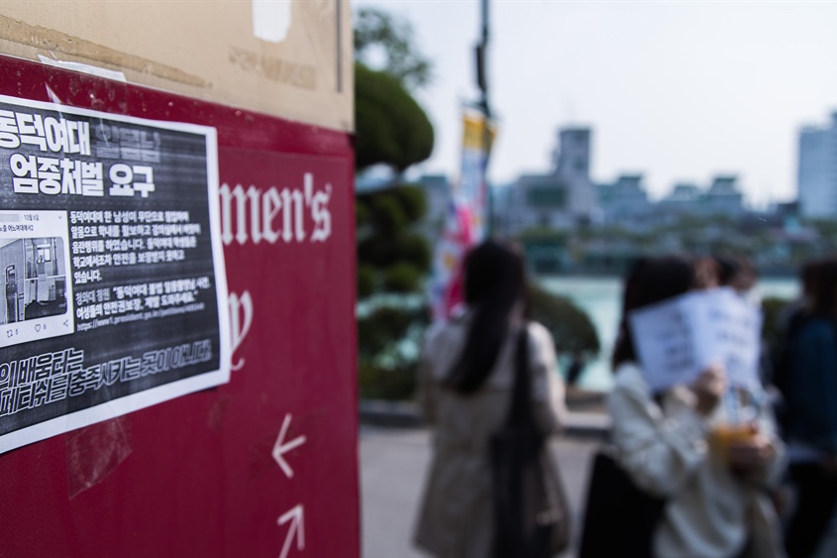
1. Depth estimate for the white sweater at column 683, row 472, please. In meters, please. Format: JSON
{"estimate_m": 2.805}
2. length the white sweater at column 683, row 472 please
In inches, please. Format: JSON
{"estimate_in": 22.2}
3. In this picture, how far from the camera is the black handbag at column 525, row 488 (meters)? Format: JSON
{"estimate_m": 3.011}
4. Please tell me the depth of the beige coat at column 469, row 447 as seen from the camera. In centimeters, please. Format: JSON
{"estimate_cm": 307.9}
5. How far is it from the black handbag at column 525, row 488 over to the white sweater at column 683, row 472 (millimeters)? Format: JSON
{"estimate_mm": 427}
